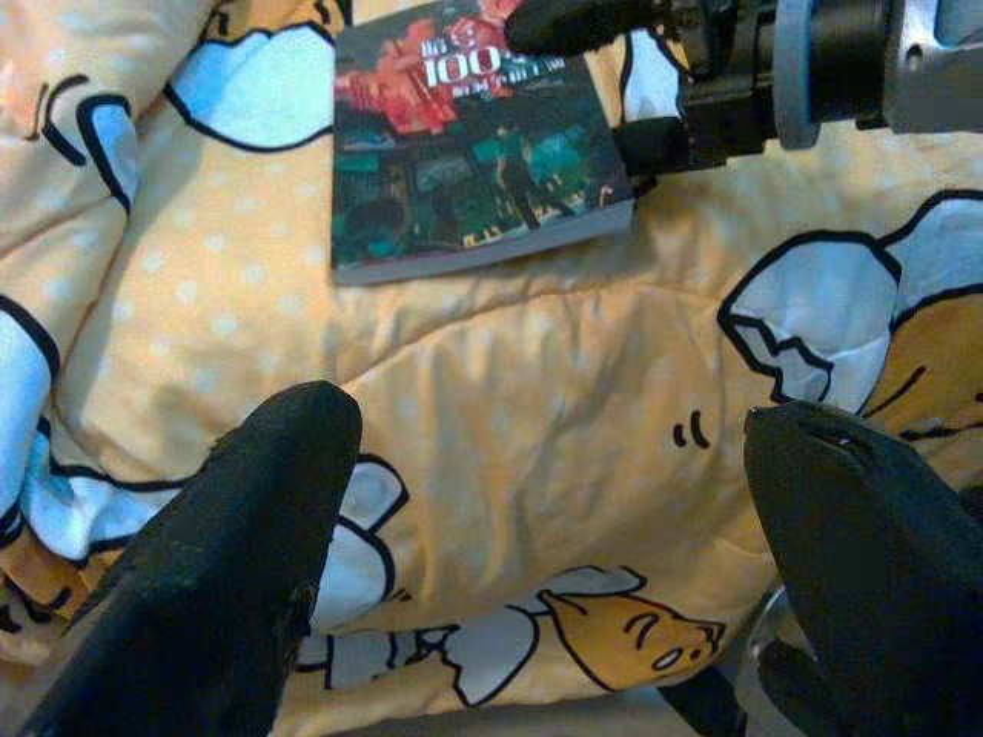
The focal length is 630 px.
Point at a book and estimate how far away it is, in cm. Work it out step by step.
Position in the image: (476, 154)
Opposite edges: (336, 157), (600, 106)
Size in pixels = sqrt((600 - 336)^2 + (157 - 106)^2) = 269 px
Physical size: about 13.8 cm
Depth = focal length * physical size / size in pixels = 630 * 13.8 / 269 = 32.3 cm
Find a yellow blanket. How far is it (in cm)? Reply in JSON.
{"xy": [547, 538], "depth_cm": 36.6}
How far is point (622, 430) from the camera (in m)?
0.33
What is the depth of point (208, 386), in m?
0.28
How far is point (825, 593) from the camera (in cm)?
7.8
